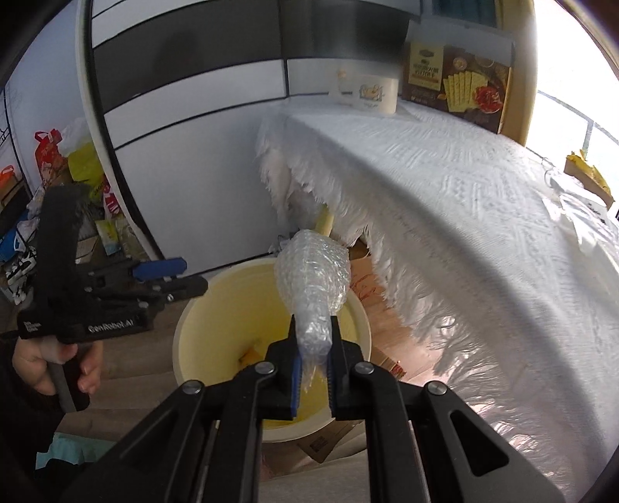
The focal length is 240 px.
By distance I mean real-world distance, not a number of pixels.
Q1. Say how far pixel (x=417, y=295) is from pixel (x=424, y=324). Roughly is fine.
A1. Approx. 1 in.

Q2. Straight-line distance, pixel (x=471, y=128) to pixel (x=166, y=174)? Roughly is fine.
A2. Approx. 34 in.

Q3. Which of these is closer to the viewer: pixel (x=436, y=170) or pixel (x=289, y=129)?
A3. Pixel (x=436, y=170).

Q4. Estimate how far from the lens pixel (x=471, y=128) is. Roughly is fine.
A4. Approx. 16 in.

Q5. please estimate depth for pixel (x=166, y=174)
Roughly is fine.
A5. Approx. 24 in.

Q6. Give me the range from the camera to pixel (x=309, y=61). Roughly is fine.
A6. Approx. 21 in.

